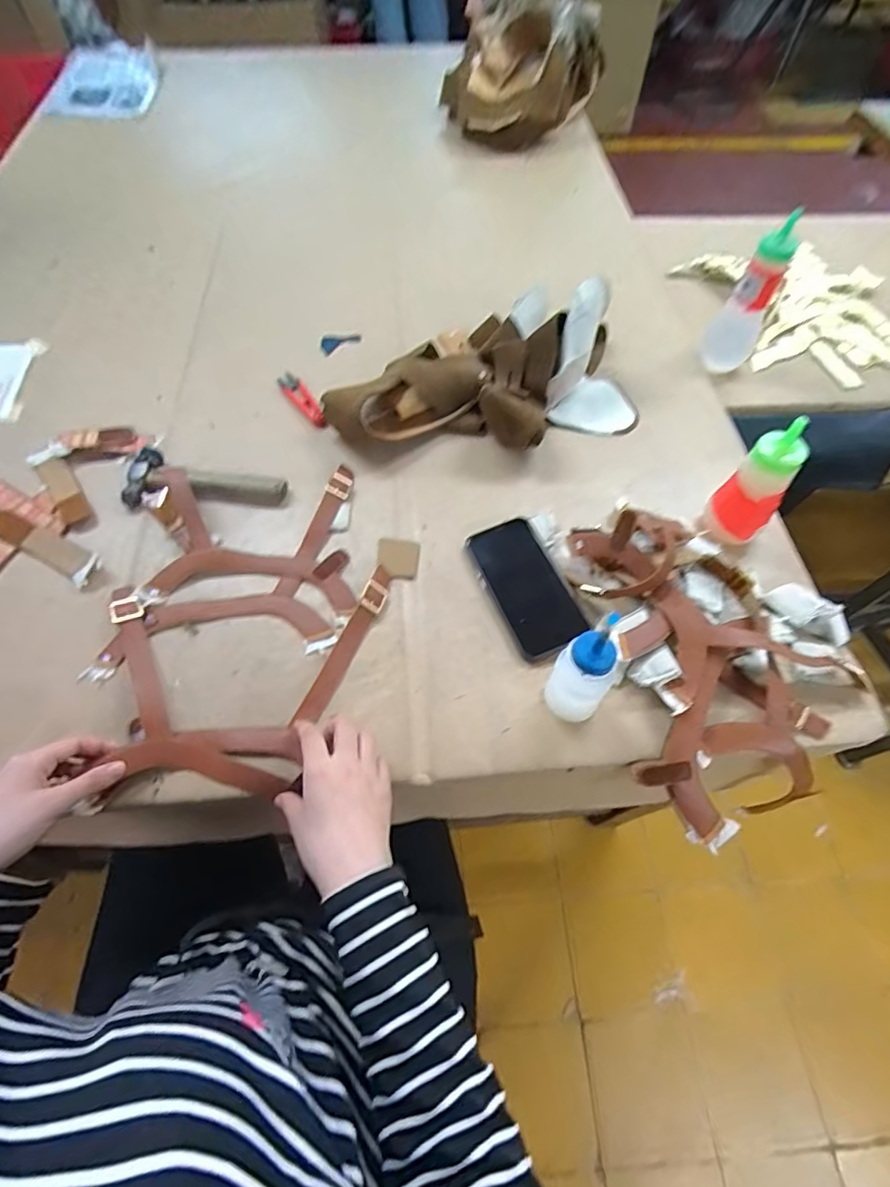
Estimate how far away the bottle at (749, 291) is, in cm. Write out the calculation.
Opposite edges: (797, 207), (726, 374)
True span ≈ 24.9 cm
Span in the image = √((797 - 726)² + (374 - 207)²) = 181 px
Focal length ≈ 530 px
Depth = focal length × true span / span in the image = 530 × 24.9 / 181 = 72.9 cm
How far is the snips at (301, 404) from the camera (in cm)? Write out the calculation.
Opposite edges: (281, 375), (325, 426)
True span ≈ 9.1 cm
Span in the image = √((325 - 281)² + (426 - 375)²) = 67 px
Depth = focal length × true span / span in the image = 530 × 9.1 / 67 = 72.0 cm
